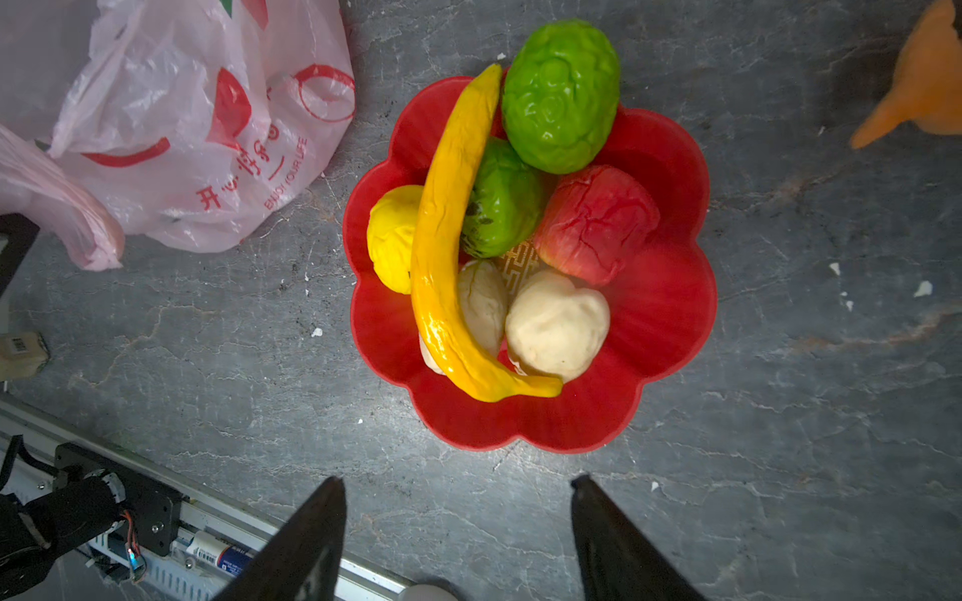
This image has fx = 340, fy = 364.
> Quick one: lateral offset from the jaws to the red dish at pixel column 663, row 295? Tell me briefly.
It's 0.137 metres to the right.
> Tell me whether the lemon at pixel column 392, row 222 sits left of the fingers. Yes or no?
yes
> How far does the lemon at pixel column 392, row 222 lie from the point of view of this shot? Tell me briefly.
Maybe 0.219 metres.
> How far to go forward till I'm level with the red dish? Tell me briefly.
Still 0.139 metres.
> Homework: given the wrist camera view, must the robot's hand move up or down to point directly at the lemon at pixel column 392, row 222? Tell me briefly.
The answer is up.
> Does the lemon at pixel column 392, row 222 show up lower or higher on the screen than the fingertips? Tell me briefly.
The lemon at pixel column 392, row 222 is higher in the picture.
